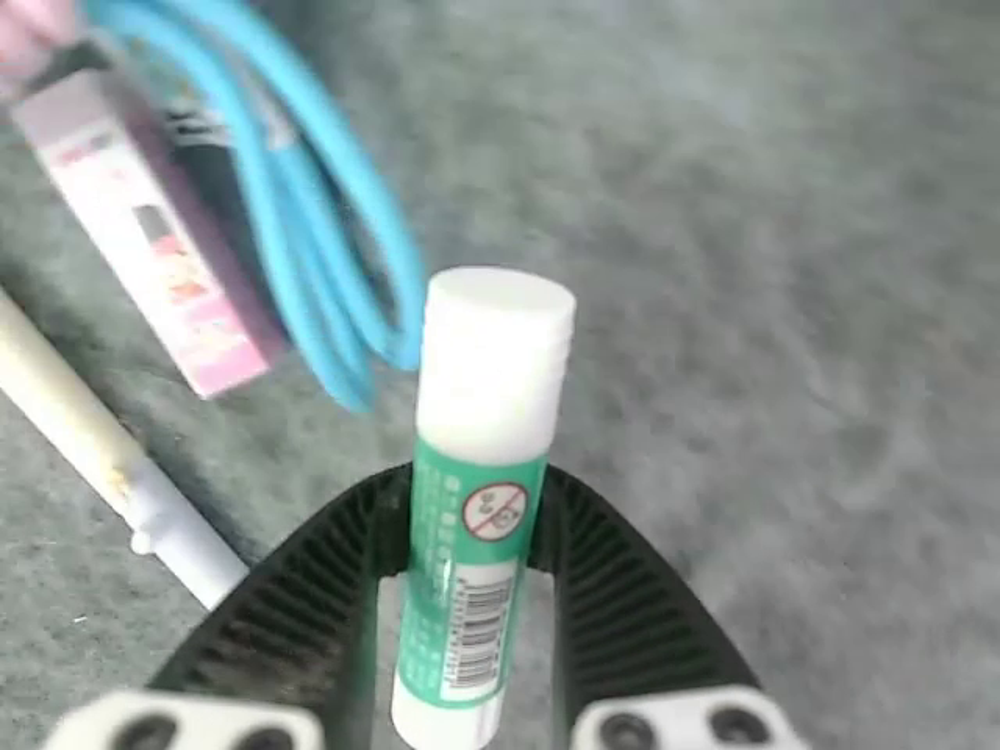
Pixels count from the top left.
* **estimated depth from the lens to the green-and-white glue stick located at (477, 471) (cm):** 10.6
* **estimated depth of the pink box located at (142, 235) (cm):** 13.1
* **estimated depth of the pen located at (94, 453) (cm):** 15.9
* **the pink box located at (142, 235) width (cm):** 2.1
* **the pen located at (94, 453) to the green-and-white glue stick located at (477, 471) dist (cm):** 10.3
